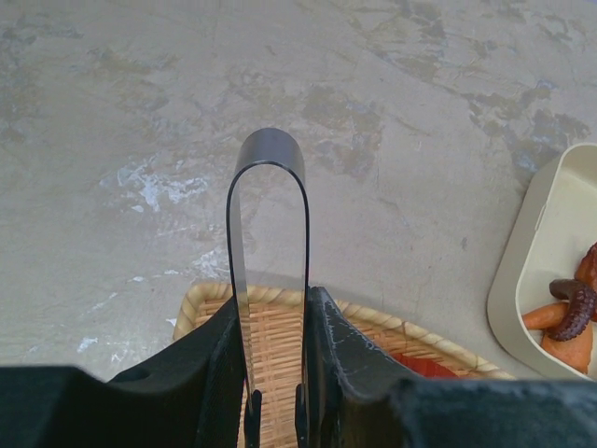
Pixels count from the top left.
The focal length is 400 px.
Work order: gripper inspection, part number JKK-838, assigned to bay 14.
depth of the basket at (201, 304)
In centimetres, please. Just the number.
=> 24.3
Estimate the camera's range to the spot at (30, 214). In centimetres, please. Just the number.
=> 28.5
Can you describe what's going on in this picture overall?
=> A dark gripper with a curved metallic strip reaches over a woven basket on a mottled grey surface. Something red is partly visible in the basket behind the gripper. At the right edge, a cream-coloured container holds a few orange, reddish and dark brown items.
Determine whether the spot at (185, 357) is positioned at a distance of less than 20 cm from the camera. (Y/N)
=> Y
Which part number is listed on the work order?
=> JKK-838
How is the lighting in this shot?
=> The lighting is soft and fairly even, with the scene clearly visible.
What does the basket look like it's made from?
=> Woven wicker or a similar fibre
